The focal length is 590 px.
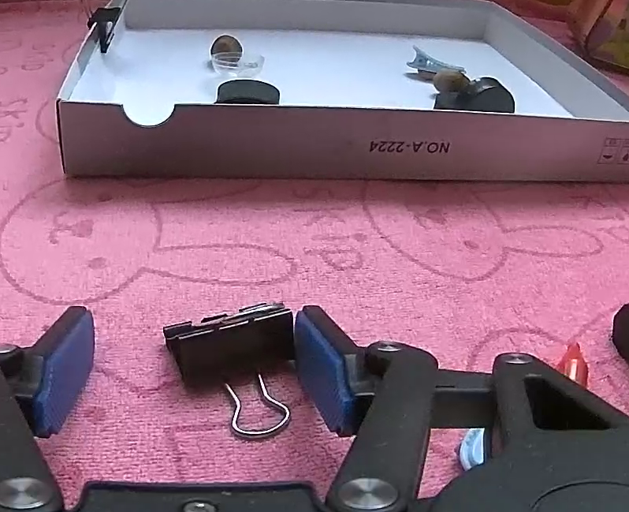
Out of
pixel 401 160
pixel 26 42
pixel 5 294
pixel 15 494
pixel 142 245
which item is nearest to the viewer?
pixel 15 494

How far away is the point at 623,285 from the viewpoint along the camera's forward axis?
0.220 meters

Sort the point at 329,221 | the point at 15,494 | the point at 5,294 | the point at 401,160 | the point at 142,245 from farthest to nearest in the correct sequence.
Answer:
the point at 401,160, the point at 329,221, the point at 142,245, the point at 5,294, the point at 15,494

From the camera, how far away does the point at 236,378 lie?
163mm

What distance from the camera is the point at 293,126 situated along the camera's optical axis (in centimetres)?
23.4

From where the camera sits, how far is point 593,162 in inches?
10.86

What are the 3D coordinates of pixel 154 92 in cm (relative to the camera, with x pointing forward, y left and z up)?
(30.4, 8.7, 8.9)

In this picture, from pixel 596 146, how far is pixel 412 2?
0.228 metres

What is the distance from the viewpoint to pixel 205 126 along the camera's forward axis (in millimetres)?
227

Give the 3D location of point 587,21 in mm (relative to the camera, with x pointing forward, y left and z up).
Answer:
(459, -255, 196)

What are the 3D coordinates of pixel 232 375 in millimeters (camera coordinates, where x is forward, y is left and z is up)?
(162, 22, -34)

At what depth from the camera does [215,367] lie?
0.518 ft

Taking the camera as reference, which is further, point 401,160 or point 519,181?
point 519,181

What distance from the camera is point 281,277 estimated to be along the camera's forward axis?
0.202 metres

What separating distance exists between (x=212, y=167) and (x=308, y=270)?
67mm

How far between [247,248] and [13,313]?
8.5cm

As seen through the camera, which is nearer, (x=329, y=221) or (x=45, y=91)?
(x=329, y=221)

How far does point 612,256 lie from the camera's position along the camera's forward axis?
236 millimetres

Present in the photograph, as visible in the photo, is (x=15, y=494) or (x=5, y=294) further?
(x=5, y=294)

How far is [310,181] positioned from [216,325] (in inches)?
4.39

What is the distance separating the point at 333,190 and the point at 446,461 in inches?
5.22

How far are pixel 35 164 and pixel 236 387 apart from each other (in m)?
0.152

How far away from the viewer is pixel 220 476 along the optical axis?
139 millimetres
